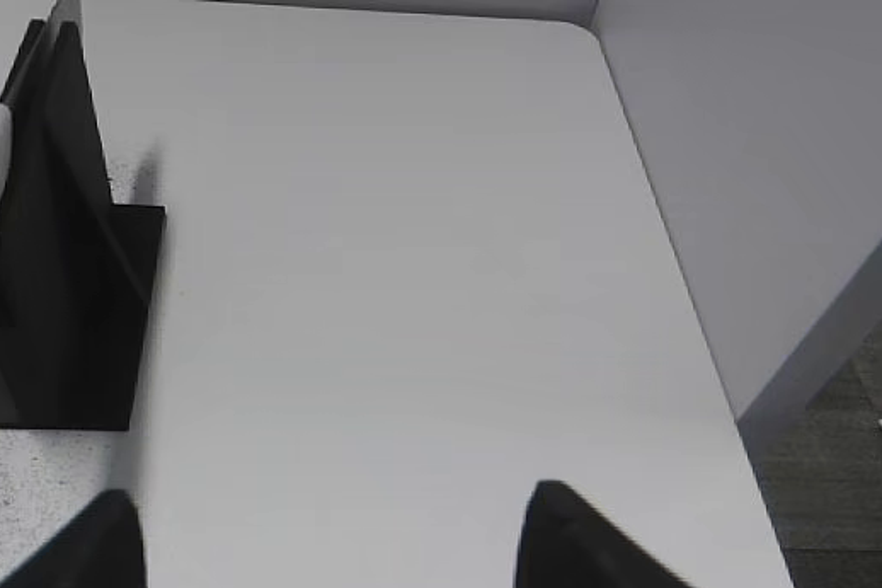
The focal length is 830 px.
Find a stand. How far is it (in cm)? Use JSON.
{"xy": [53, 307], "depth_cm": 37.5}
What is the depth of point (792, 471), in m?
1.232
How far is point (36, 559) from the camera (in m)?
0.095
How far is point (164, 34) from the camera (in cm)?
60.2
